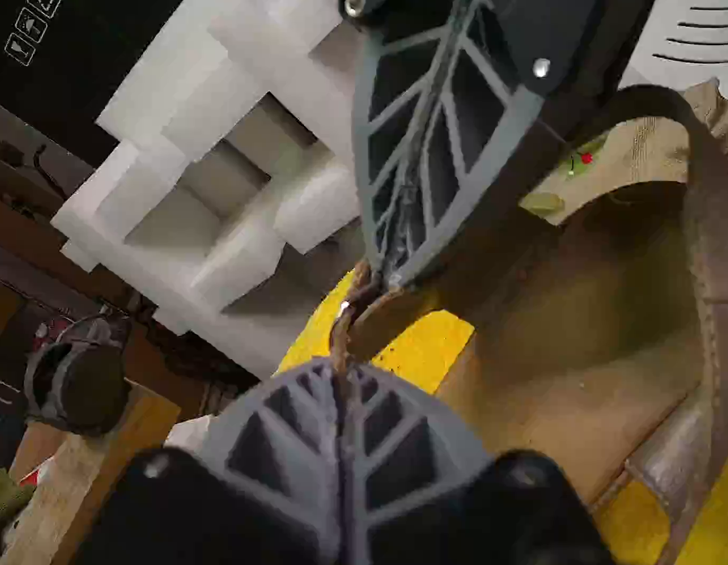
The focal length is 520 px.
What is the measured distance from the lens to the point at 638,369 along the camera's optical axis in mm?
130

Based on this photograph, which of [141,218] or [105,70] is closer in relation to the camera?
[141,218]

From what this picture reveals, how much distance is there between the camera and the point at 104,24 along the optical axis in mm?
1048

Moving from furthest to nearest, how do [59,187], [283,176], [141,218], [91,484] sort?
[59,187]
[283,176]
[141,218]
[91,484]

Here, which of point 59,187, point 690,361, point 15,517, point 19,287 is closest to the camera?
point 690,361

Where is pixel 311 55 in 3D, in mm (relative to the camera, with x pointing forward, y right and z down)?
(728, -76, -333)

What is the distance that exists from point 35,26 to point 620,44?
1384 mm

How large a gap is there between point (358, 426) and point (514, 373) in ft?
0.215

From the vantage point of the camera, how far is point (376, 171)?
0.116 m

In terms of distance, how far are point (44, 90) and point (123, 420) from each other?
1272 mm

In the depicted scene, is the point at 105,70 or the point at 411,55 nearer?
the point at 411,55

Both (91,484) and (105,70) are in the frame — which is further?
(105,70)

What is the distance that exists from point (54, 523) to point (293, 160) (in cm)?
94.0

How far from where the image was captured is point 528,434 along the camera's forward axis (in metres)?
0.141

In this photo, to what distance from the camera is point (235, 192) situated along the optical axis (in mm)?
1219

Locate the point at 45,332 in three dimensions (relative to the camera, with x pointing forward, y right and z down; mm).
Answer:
(2109, -1364, 237)

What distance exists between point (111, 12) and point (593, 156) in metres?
1.155

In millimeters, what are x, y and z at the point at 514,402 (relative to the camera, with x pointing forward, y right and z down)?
(146, 42, 34)

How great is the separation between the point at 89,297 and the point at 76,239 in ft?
5.104

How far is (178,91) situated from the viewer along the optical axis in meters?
0.871

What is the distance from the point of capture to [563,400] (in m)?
0.138

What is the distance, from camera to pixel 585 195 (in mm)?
238

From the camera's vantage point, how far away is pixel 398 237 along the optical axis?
4.62 inches
